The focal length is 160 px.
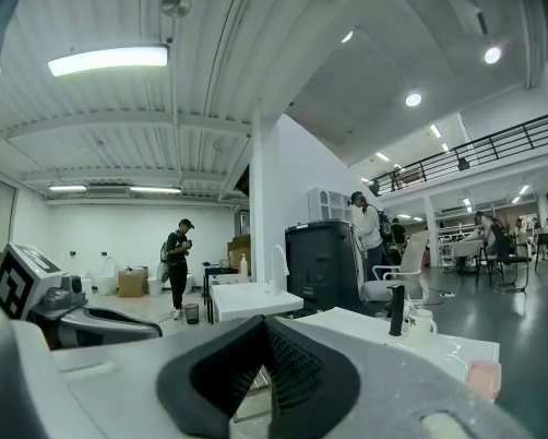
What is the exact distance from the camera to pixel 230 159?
2905 mm

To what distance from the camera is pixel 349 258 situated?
1.341 metres

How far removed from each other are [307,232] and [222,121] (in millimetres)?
1790

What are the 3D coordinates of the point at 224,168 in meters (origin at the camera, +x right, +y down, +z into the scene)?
(-1.013, -1.063, 3.280)

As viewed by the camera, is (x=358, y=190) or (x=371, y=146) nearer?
(x=358, y=190)

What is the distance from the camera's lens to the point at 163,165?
281.7cm

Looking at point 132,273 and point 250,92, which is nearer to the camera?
point 250,92

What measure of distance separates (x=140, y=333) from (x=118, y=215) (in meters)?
5.211

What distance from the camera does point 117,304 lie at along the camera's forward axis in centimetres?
225.3

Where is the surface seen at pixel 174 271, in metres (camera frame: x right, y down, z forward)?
(-1.630, 0.823, 2.329)

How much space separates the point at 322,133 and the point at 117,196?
7014 millimetres

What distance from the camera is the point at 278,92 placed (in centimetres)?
144.3

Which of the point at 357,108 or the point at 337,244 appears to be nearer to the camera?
the point at 337,244

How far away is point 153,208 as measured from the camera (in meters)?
3.856

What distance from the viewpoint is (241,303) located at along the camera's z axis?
2.693 ft

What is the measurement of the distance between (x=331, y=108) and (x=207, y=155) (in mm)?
4418

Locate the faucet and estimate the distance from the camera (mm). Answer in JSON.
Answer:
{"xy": [396, 310], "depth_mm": 424}

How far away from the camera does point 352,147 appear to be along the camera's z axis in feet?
21.182
